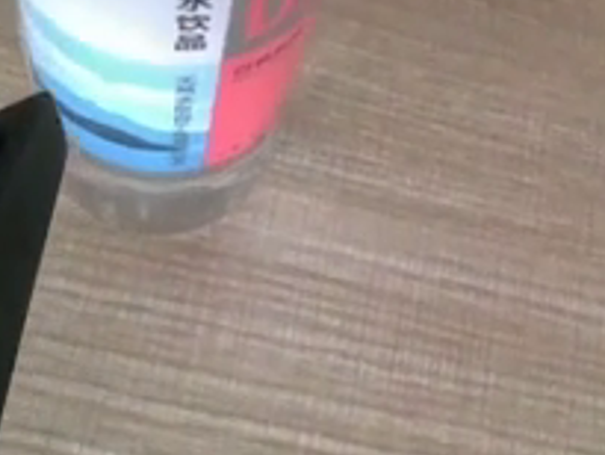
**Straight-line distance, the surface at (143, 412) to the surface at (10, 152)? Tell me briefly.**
It comes to 5.5 in.

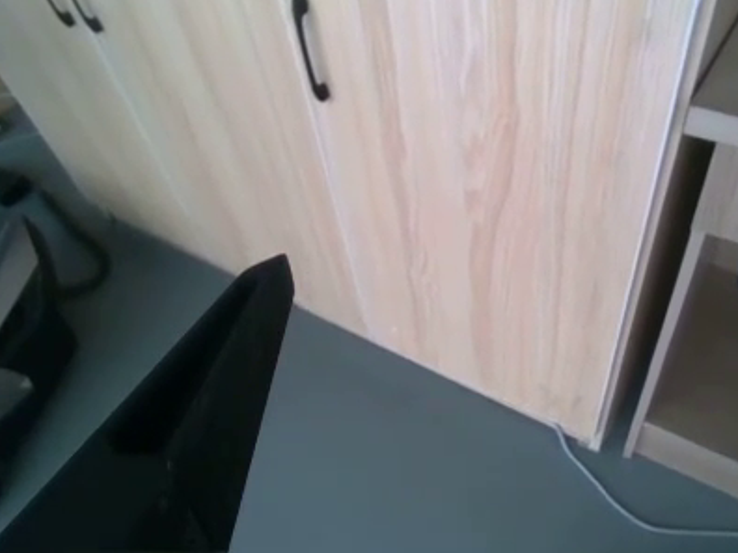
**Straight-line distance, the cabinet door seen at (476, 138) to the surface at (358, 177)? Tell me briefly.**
It comes to 7.2 in.

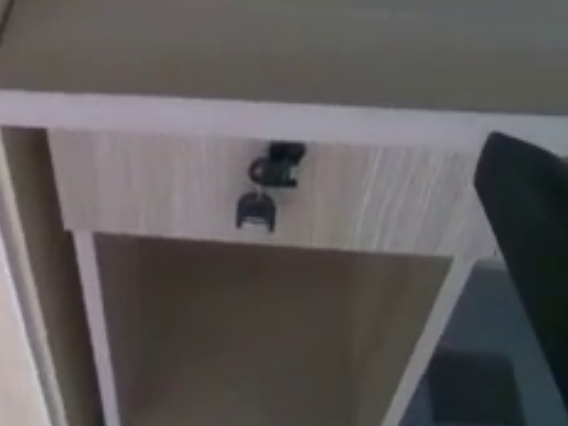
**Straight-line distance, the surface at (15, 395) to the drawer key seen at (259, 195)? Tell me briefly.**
It comes to 12.7 in.

